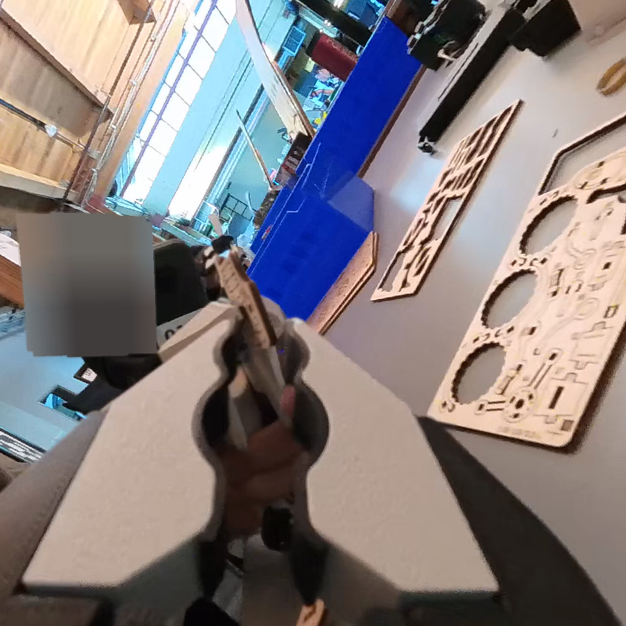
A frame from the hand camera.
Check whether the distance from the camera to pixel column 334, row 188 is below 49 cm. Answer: No
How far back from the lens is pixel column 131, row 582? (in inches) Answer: 2.3
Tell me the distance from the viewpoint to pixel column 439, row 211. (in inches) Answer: 16.1
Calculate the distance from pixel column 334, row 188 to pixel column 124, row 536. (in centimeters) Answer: 58.6
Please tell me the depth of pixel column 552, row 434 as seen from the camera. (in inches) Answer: 6.7
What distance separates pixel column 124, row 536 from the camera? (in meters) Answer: 0.064
